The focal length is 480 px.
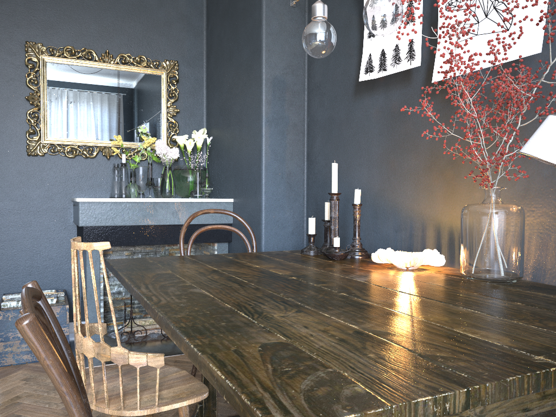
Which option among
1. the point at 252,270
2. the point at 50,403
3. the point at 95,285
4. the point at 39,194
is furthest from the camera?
the point at 39,194

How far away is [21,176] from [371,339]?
3.13 metres

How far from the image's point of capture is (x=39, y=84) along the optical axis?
3.28 meters

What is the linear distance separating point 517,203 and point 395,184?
65 cm

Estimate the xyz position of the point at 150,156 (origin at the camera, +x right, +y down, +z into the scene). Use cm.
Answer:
(-97, -45, 366)

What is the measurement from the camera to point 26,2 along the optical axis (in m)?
3.26

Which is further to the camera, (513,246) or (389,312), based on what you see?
(513,246)

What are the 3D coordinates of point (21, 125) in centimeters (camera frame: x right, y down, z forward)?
(-175, -62, 327)

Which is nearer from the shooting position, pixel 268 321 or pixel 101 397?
pixel 268 321

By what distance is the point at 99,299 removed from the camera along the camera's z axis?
301 centimetres

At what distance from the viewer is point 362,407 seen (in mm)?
578

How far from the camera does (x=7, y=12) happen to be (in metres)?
3.22

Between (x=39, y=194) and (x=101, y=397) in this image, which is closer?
(x=101, y=397)

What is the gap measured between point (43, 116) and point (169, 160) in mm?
891

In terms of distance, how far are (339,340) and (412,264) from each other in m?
0.83

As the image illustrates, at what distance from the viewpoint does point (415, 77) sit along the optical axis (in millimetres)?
2116

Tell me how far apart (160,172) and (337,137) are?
1601mm

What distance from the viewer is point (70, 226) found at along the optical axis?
11.3ft

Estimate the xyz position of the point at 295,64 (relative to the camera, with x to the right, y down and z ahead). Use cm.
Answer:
(11, -92, 294)

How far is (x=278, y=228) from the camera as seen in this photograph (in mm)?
2931

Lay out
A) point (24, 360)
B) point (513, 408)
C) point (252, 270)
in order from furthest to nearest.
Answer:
point (24, 360), point (252, 270), point (513, 408)

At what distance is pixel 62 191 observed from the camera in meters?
3.40

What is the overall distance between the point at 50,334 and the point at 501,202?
4.12 feet
